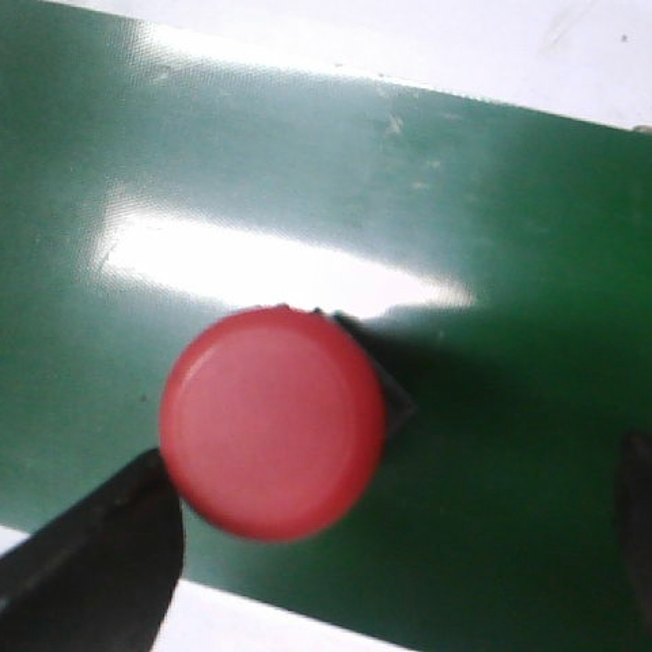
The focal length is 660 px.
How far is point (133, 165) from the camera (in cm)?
18.6
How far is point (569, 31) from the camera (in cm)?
24.9
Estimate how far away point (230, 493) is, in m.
0.097
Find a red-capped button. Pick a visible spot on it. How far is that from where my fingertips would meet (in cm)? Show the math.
Where the fingertips would meet: at (404, 492), depth ≈ 11.7 cm
Red-capped button: at (275, 401), depth ≈ 9.8 cm
Forward = object depth − fingertip depth = 9.8 − 11.7 = -1.9 cm
Right of the fingertips ≈ -1.9 cm
Down from the fingertips ≈ -1.9 cm
Total distance = √(forward² + right² + down²) = √((-1.9)² + (-1.9)² + (-1.9)²) = 3.3 cm
